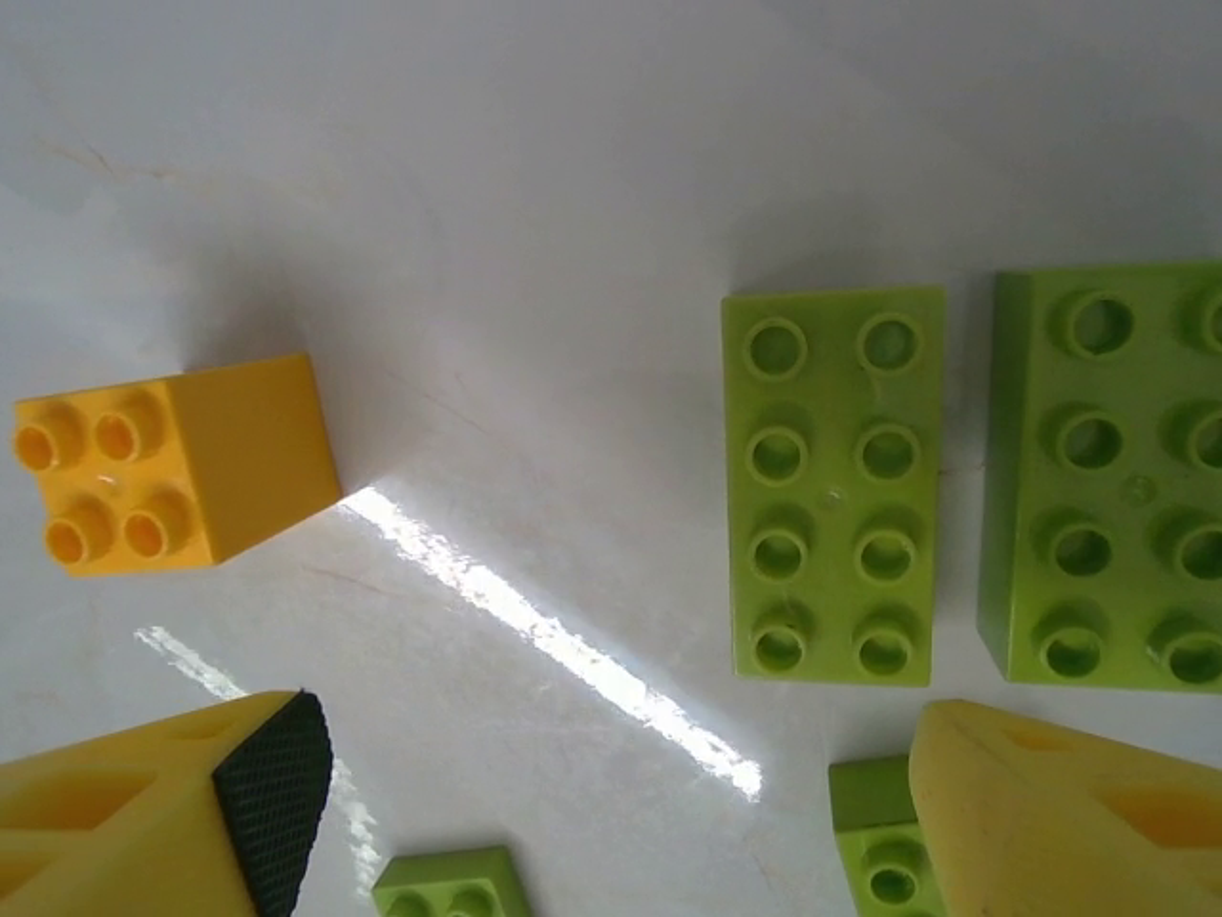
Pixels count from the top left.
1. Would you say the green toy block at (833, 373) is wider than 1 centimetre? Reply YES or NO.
YES
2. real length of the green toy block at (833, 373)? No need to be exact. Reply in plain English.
Probably 6 centimetres.
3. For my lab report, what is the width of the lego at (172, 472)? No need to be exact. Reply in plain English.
That'd be about 3 centimetres.
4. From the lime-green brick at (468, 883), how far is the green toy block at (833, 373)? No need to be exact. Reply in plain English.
Estimated: 14 centimetres.
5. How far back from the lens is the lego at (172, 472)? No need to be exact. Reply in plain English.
12 centimetres, roughly.
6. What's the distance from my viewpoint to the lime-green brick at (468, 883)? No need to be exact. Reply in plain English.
16 centimetres from the camera.
